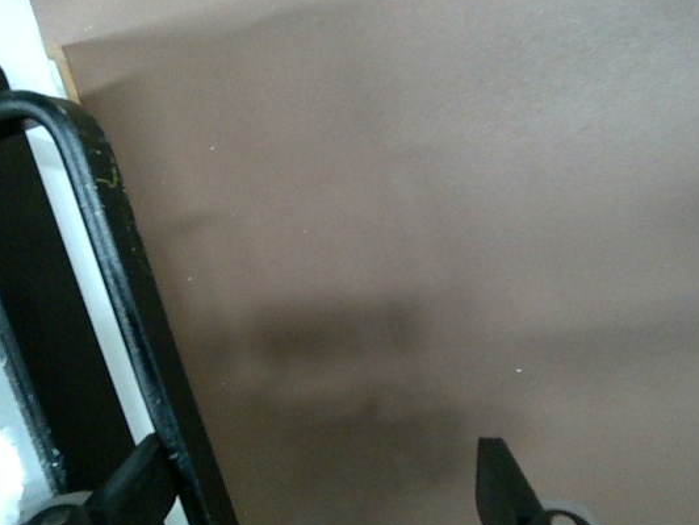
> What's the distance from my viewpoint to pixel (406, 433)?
around 285mm
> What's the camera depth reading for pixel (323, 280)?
around 283mm
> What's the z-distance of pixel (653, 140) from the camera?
around 237mm
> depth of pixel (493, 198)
around 257mm
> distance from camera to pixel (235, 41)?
around 276mm
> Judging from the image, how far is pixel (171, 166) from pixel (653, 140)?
around 252mm
